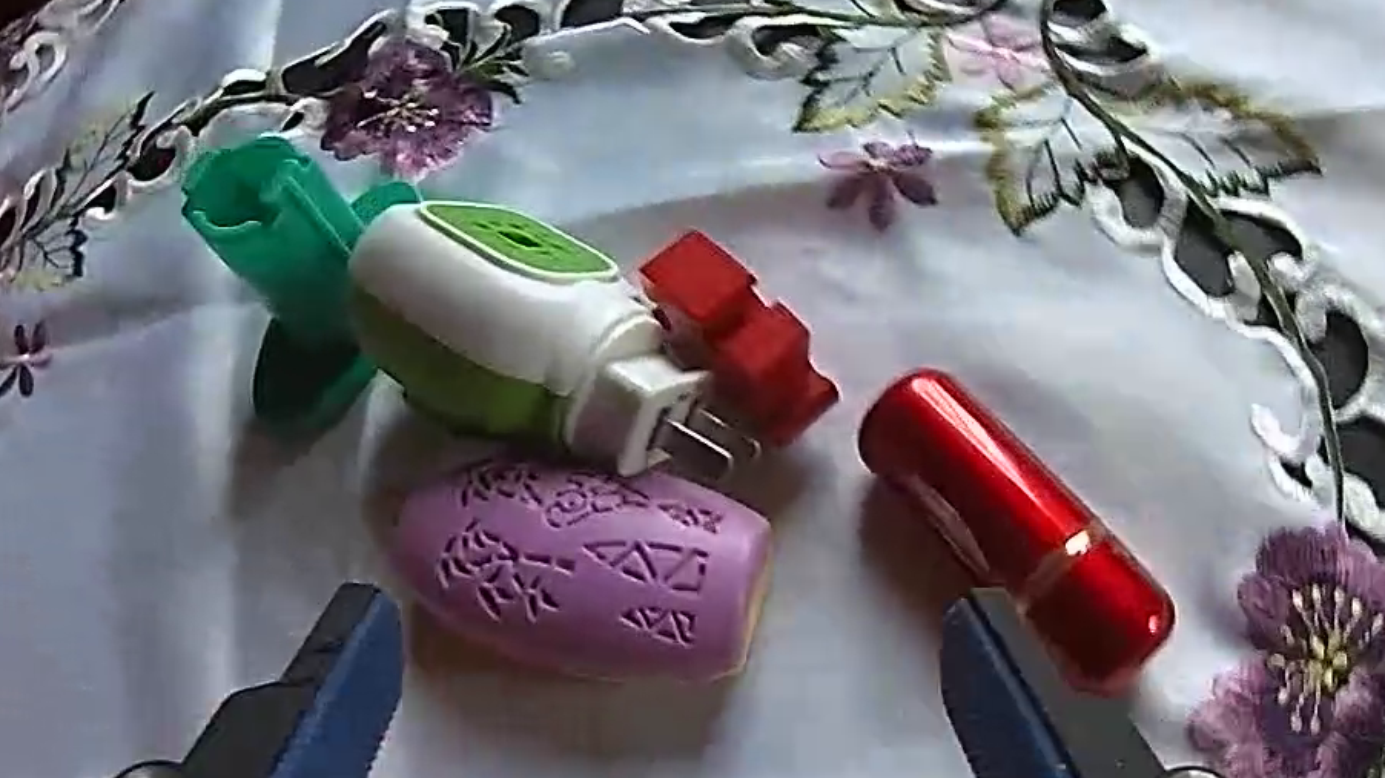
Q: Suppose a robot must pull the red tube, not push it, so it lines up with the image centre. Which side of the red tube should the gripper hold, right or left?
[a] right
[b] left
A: [b]
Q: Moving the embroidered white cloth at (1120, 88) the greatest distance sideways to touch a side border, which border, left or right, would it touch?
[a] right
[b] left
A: [b]
